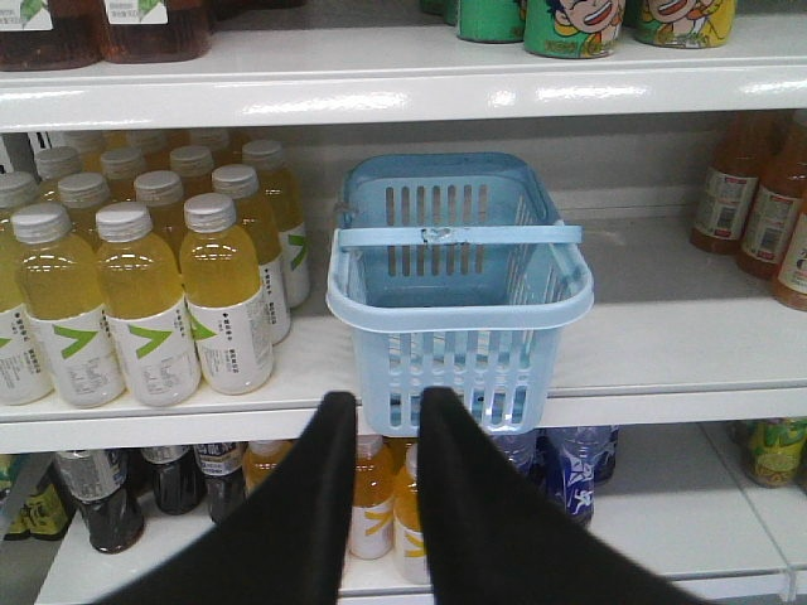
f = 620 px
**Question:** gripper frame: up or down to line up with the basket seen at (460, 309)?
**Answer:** Down

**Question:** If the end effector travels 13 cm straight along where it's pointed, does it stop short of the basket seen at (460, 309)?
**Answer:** Yes

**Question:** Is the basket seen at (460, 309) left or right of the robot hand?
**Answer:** Right

